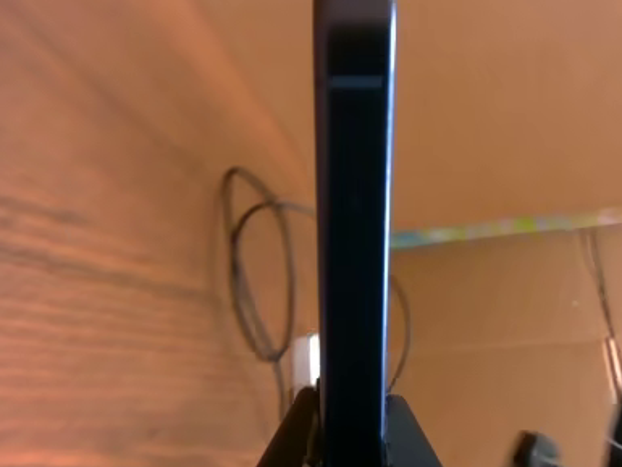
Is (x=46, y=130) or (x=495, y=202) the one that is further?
(x=495, y=202)

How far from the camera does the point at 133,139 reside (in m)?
0.367

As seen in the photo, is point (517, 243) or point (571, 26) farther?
point (517, 243)

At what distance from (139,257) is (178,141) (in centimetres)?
11.2

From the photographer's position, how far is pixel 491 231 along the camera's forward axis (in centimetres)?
101.2

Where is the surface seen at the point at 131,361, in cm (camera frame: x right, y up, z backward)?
(-11.0, -7.9, -33.6)

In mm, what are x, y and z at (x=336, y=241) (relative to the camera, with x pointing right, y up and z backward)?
(3, -1, -66)

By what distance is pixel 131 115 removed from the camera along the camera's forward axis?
0.368 metres

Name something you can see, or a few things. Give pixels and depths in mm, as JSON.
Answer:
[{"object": "phone", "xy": [354, 180], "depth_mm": 63}]

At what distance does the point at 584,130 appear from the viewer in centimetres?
68.4

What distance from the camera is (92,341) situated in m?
0.306

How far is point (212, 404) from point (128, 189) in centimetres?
18.3

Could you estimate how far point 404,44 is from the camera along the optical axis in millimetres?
549

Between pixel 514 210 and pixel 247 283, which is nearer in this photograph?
pixel 247 283

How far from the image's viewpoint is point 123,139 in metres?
0.357

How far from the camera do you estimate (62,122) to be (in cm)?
30.4

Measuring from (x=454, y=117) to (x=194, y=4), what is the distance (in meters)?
0.349

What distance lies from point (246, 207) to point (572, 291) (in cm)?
68.5
